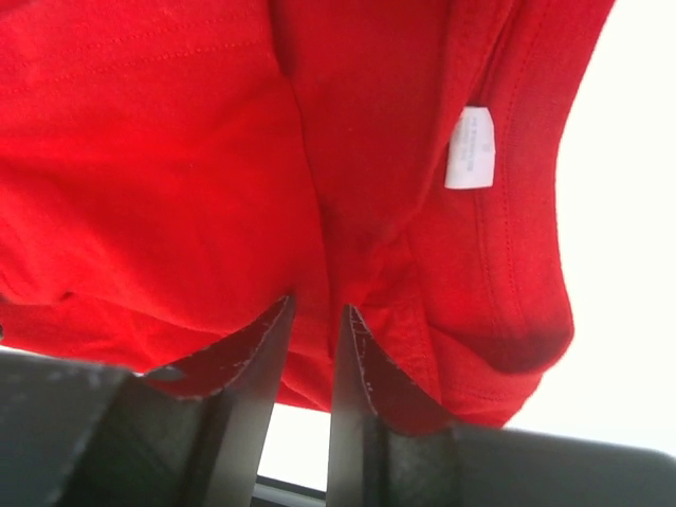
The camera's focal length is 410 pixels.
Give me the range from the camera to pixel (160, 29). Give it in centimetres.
Approx. 12.5 centimetres.

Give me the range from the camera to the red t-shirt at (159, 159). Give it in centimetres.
Approx. 15.1 centimetres.

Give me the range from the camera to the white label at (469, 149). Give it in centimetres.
Approx. 12.4 centimetres.

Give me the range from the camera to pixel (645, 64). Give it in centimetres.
Approx. 11.9 centimetres.

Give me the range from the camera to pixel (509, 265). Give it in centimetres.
Approx. 14.9 centimetres.

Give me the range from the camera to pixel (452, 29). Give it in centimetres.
Approx. 11.2 centimetres.

